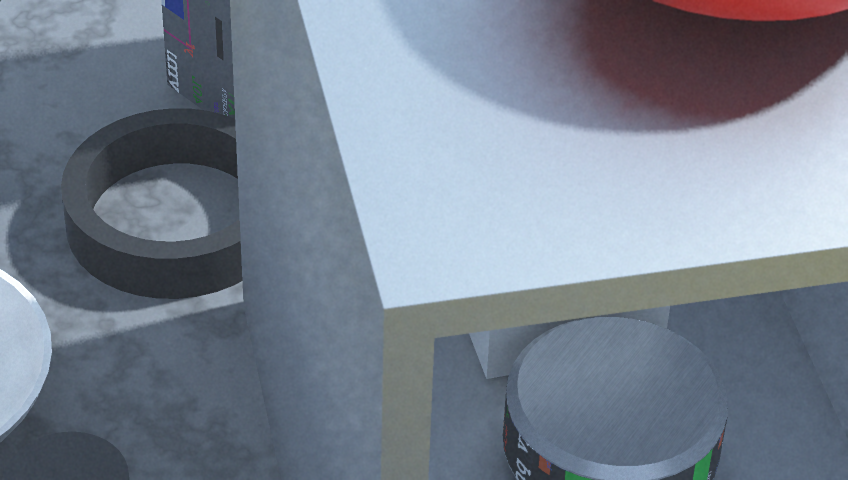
How far off is the point at <784, 402> from whoever took this picture? Use cm.
about 88.6 cm
How far off is the point at <19, 415> from whoever took this picture? Use cm.
about 84.8 cm
How far off is the point at <252, 161> from whoever took this picture? Use cm.
about 81.7 cm
How far off is the can seen at <613, 405> from whoever took this picture? Use cm.
about 83.6 cm
